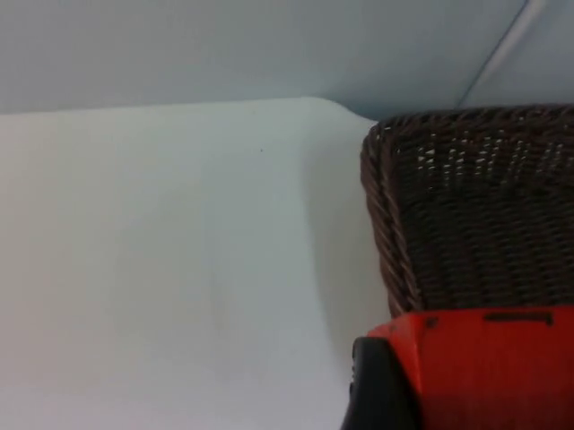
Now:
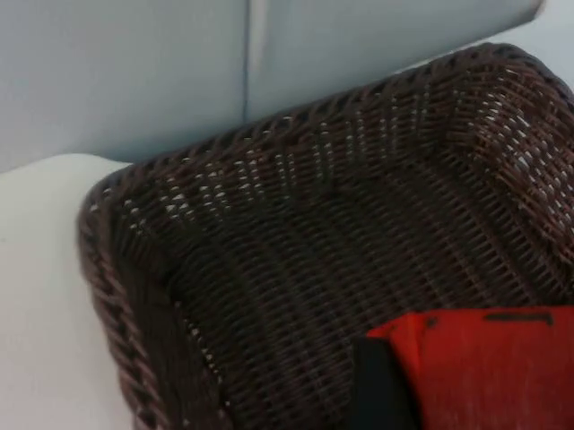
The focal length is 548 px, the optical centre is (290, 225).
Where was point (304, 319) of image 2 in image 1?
[503, 284]
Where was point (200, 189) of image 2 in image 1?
[449, 150]
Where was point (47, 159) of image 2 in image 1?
[302, 98]
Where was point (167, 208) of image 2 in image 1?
[418, 158]
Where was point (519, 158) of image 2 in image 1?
out of view
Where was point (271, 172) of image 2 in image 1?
[507, 154]
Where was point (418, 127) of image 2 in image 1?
out of view
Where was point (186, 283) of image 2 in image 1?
[409, 226]
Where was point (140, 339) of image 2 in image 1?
[405, 247]
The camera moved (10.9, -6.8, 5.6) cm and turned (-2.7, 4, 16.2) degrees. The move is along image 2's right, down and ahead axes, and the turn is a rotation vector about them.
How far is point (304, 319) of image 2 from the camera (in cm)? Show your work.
Same point in image 1: (503, 284)
Lens distortion: small
With the camera's turn undone = (503, 284) rotated by (2.7, -4, -16.2) degrees = (464, 202)
Shift in x = 464 - 304 = 160 px
Pixels from centre = 464 - 290 = 174 px
Depth = (focal length × move right - pixels from centre × move ahead) / shift = (548 × 10.9 - 174 × 5.6) / 160 = (5973.2 - 974.4) / 160 = 4998.8 / 160 = 31.2 cm
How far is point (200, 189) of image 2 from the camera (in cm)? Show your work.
Same point in image 1: (449, 150)
Lens distortion: small
With the camera's turn undone = (449, 150) rotated by (2.7, -4, -16.2) degrees = (380, 89)
Shift in x = 380 - 200 = 180 px
Pixels from centre = 380 - 290 = 90 px
Depth = (focal length × move right - pixels from centre × move ahead) / shift = (548 × 10.9 - 90 × 5.6) / 180 = (5973.2 - 504) / 180 = 5469.2 / 180 = 30.4 cm
